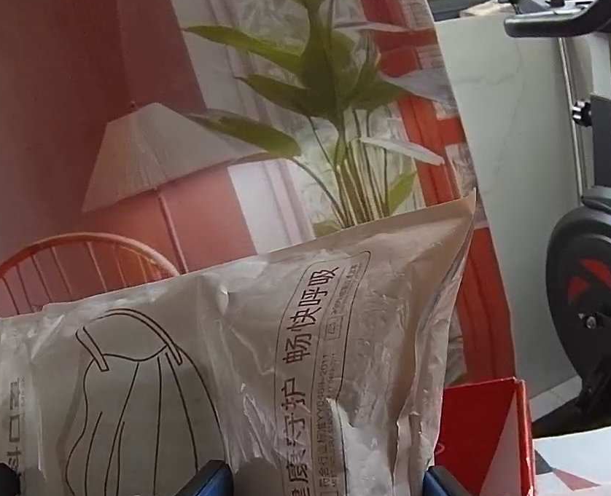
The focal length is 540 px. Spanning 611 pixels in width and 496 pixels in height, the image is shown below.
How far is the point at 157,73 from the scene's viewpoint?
79.4 centimetres

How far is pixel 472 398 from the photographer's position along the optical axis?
1.124 ft

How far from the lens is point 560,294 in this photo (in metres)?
1.166

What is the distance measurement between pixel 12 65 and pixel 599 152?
3.383ft

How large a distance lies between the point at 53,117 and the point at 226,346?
764 millimetres

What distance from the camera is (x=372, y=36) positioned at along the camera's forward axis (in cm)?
84.8

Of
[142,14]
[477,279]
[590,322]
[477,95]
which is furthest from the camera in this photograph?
[477,95]

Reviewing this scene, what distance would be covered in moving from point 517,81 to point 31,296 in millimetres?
1158

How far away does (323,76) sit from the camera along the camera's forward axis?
0.842 meters

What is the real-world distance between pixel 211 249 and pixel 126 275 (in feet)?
0.461

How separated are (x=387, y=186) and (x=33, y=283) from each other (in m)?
0.588

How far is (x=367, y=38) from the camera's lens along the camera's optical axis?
848 mm

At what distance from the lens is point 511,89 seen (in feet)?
4.079

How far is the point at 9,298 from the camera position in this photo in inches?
31.02

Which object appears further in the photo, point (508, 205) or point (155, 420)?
point (508, 205)

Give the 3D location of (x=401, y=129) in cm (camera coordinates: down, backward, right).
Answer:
(-19.8, -87.5, 15.3)

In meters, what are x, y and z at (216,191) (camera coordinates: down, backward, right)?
(-0.090, -0.835, -0.137)

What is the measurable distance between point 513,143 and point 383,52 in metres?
0.555

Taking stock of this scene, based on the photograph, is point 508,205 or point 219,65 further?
point 508,205

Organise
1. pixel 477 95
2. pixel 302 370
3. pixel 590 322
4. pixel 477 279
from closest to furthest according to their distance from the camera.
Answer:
1. pixel 302 370
2. pixel 477 279
3. pixel 590 322
4. pixel 477 95

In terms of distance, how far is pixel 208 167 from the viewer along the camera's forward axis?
0.828 meters

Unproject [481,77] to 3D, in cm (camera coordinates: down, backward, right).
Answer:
(-42.3, -122.7, 41.1)
